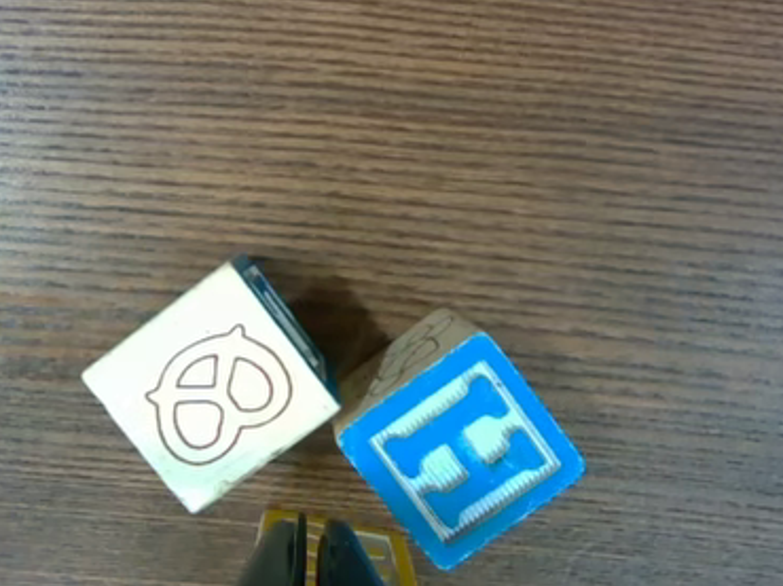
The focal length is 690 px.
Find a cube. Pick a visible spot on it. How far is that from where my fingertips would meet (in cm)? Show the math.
Where the fingertips would meet: pixel (307, 553), depth ≈ 9.5 cm
Cube: pixel (214, 390), depth ≈ 10.7 cm
Ahead = object depth − fingertip depth = 10.7 − 9.5 = 1.2 cm
Right of the fingertips ≈ -1.4 cm
Down from the fingertips ≈ -2.1 cm
Total distance = √(ahead² + right² + down²) = √(1.2² + (-1.4)² + (-2.1)²) = 2.8 cm
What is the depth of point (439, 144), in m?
0.13
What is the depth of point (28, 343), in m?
0.14
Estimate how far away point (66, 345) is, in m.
0.14
